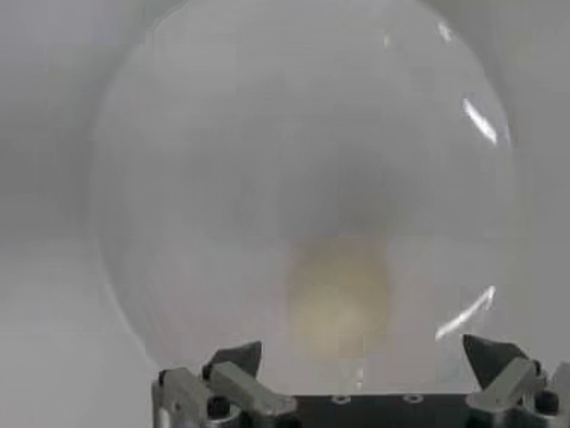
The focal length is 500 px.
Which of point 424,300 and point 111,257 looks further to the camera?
point 424,300

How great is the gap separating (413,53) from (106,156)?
0.231 m

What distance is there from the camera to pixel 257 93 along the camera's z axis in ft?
1.158

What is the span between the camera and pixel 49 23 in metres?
0.329

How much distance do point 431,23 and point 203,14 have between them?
0.169 metres

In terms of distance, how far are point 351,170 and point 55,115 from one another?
19.8 centimetres

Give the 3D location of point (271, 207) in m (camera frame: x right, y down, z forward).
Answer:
(-0.009, -0.004, 0.361)

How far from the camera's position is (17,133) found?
0.326m

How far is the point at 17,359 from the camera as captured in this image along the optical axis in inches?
12.93

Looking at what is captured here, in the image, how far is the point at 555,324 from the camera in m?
0.441

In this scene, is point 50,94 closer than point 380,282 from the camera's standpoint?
Yes

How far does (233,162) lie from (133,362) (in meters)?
0.149

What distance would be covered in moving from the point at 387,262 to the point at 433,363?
0.095 m

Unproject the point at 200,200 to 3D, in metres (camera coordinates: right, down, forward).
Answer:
(-0.056, -0.009, 0.347)

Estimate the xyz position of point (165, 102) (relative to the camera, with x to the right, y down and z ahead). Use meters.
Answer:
(-0.076, -0.072, 0.336)

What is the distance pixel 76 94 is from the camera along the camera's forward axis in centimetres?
33.2

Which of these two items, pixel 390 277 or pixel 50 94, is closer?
pixel 50 94

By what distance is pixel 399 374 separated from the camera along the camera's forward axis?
38.6cm

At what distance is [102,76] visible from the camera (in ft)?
1.103

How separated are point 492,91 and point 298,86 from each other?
0.160m

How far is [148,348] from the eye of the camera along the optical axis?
343 millimetres
